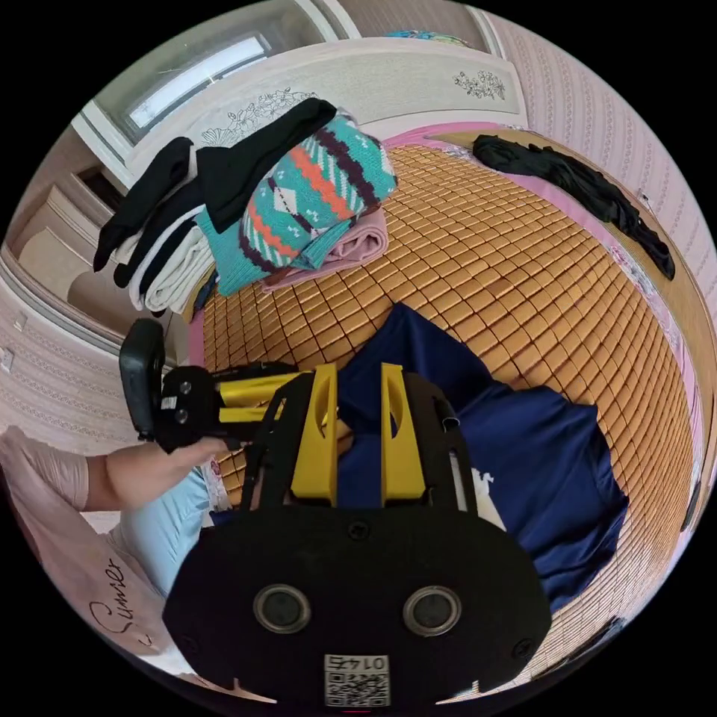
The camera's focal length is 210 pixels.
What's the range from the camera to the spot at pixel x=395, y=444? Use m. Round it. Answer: 0.07 metres
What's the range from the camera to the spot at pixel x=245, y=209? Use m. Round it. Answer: 0.23 metres
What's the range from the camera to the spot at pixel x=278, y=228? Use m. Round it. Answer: 0.21 metres
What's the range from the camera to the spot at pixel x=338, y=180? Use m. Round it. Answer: 0.17 metres
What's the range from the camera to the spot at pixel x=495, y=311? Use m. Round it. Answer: 0.22 metres
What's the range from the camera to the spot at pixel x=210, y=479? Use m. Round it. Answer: 0.26 metres
